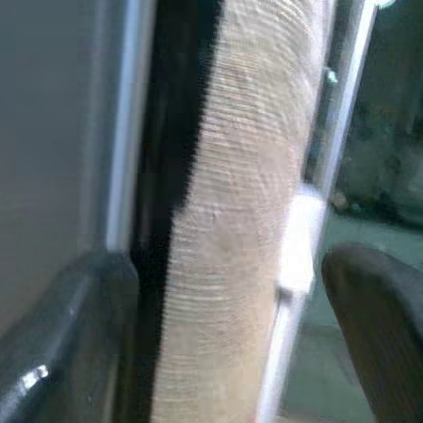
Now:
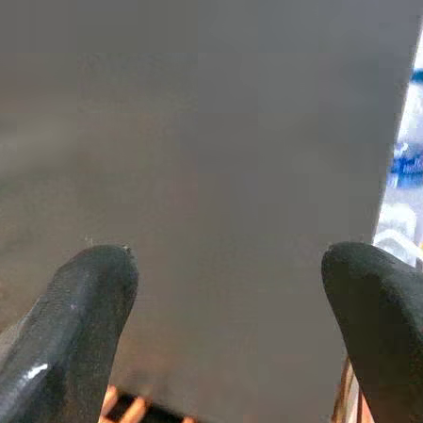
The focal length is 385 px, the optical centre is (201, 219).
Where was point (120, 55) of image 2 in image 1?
out of view
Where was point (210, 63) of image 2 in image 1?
out of view
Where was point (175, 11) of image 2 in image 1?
out of view
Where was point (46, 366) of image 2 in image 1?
on the gripper
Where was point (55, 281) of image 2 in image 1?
on the gripper
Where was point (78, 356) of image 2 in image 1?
on the gripper
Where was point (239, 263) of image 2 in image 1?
out of view
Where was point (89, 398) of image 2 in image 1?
on the gripper
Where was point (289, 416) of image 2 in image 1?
out of view
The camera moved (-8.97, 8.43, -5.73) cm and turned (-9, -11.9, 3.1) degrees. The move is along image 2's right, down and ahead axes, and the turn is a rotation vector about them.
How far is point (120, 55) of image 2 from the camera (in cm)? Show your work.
In image 1: out of view, so can't triangulate
Estimated depth: about 23.1 cm
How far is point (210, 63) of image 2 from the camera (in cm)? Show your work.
In image 1: out of view, so can't triangulate
Estimated depth: about 21.2 cm
